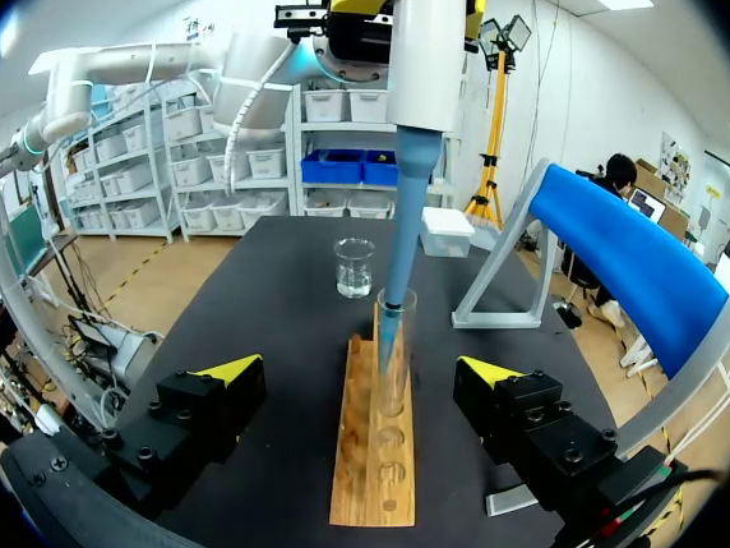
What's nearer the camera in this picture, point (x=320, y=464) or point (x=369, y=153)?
Point (x=320, y=464).
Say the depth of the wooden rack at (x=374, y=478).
154 mm.
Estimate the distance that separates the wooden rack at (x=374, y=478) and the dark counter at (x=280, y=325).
287 mm.
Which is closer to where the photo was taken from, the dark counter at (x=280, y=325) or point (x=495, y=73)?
The dark counter at (x=280, y=325).
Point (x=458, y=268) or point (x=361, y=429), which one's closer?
Point (x=361, y=429).
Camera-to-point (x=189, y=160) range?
1660 mm.
